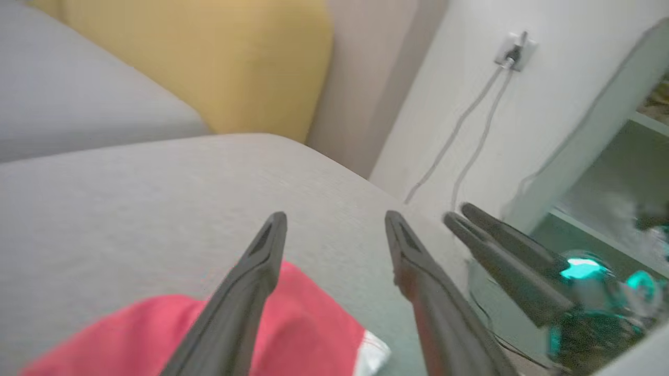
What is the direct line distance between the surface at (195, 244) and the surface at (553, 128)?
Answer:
809 mm
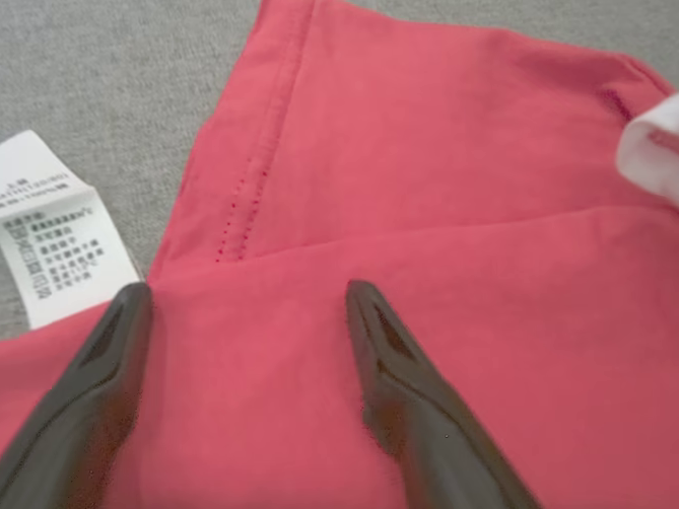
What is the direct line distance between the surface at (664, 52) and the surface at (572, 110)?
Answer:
62 mm
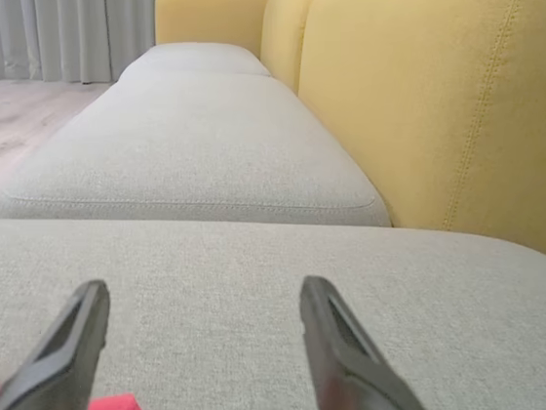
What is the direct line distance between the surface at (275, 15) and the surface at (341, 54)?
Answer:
1182 mm
